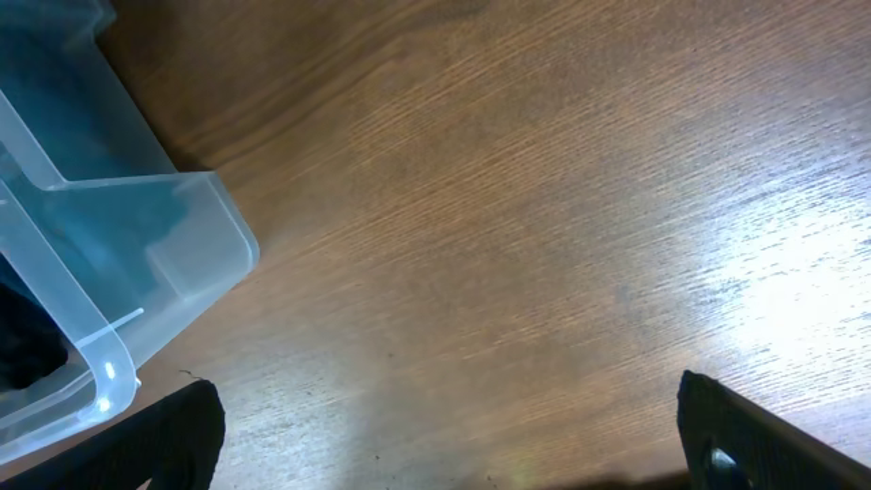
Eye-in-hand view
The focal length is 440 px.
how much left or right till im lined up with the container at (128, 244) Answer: Left by 167 mm.
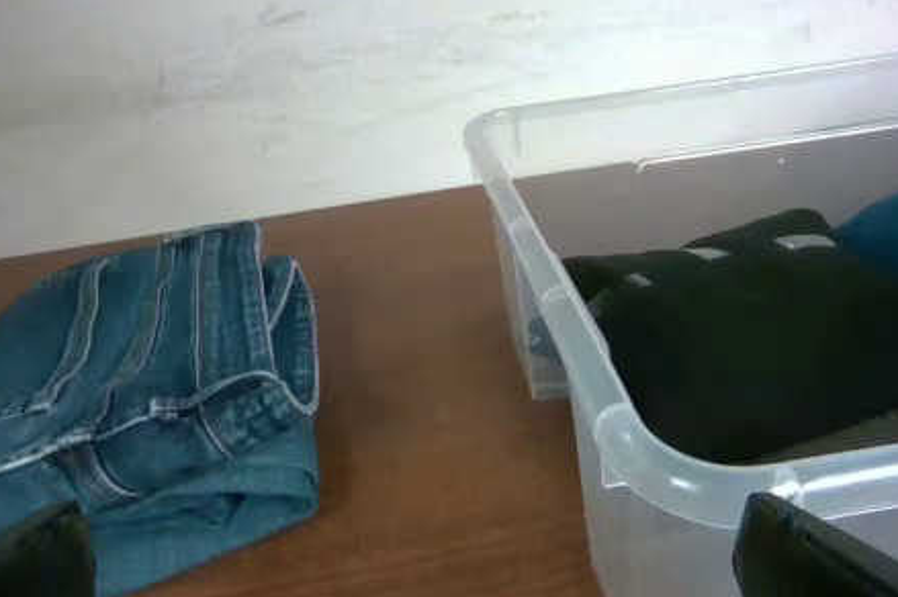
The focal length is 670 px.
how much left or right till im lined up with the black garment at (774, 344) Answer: Right by 156 mm.
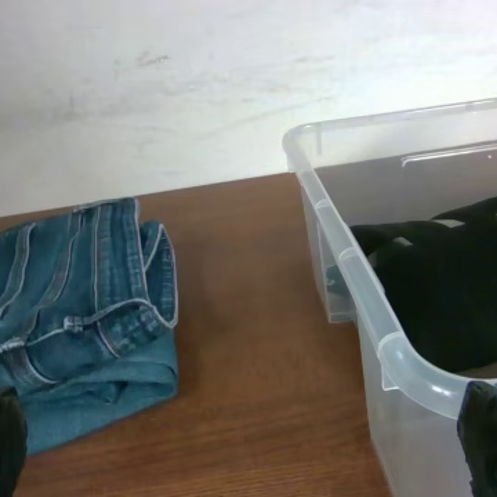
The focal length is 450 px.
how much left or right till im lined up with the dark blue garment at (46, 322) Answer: Left by 136 mm.
